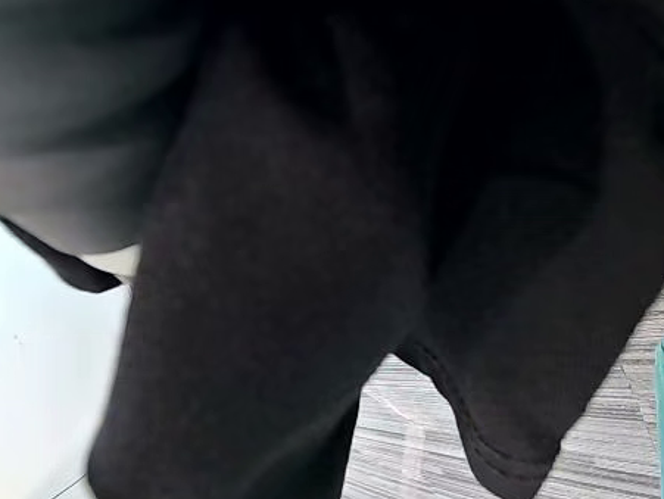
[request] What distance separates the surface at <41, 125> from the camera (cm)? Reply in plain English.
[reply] From where the picture was taken, the surface at <41, 125> is about 5.8 cm away.
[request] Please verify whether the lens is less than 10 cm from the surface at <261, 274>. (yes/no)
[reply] Yes.
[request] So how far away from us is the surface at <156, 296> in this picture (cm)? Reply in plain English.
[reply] In this image, the depth of the surface at <156, 296> is roughly 6.2 cm.
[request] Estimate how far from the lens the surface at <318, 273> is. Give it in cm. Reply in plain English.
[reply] The camera sees the surface at <318, 273> at a depth of 6.3 cm.
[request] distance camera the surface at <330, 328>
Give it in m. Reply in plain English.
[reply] The estimated depth of the surface at <330, 328> from the camera is 0.065 m.
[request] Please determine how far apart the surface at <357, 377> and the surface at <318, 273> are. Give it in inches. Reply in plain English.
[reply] The 3D distance between the surface at <357, 377> and the surface at <318, 273> comes to 0.8 in.
